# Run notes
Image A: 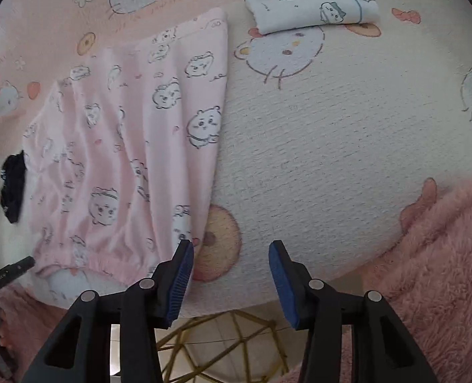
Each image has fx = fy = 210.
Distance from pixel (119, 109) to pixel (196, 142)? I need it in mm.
The distance is about 150 millimeters.

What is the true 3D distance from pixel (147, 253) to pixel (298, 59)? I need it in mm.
Around 268 millimeters, point to point.

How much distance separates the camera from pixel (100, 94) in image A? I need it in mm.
260 millimeters or so.

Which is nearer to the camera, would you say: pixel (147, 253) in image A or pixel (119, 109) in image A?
Pixel (147, 253) in image A is closest.

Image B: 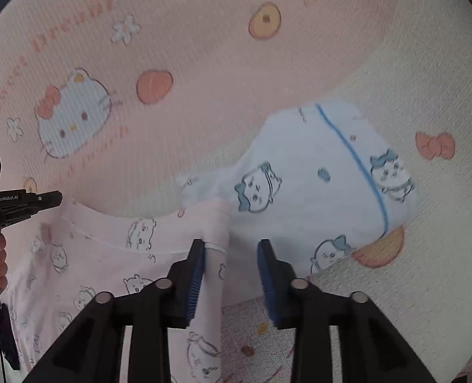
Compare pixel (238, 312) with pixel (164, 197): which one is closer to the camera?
Pixel (238, 312), it seems.

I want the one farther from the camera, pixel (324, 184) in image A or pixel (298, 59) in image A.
The more distant is pixel (298, 59) in image A.

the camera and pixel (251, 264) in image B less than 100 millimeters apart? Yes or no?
no

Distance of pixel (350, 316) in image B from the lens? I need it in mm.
The camera is 60 millimeters from pixel (350, 316) in image B.

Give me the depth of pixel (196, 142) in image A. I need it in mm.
Maybe 196 millimeters.

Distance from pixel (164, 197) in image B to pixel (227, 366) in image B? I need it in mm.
173 millimeters

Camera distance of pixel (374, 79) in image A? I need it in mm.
Somewhere near 174 millimeters.

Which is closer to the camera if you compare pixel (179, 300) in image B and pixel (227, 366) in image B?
Pixel (179, 300) in image B, it seems.

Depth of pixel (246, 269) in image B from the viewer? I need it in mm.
147 millimeters, roughly.

